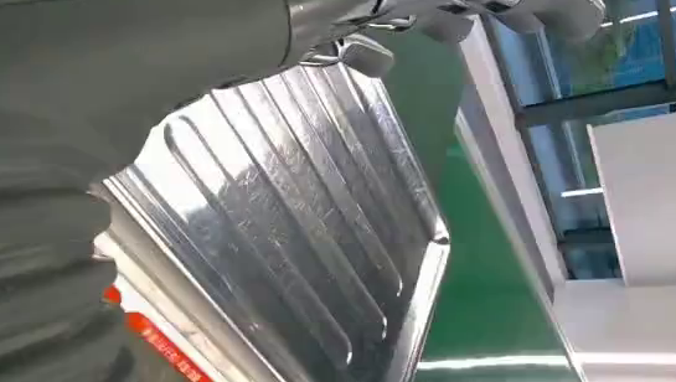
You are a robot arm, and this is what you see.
Q: Check: the spot at pixel (164,333) nearer than 10 cm to camera?
A: no
Q: Check: the spot at pixel (182,280) nearer than 10 cm to camera?
A: no
Q: Check: the spot at pixel (138,290) nearer than 55 cm to camera?
A: yes
Q: Check: the spot at pixel (186,357) nearer than 60 cm to camera?
A: yes
Q: How far is the spot at pixel (186,357) to the spot at pixel (182,280), in centimeters? Answer in a sentence.
A: My estimate is 4 cm.
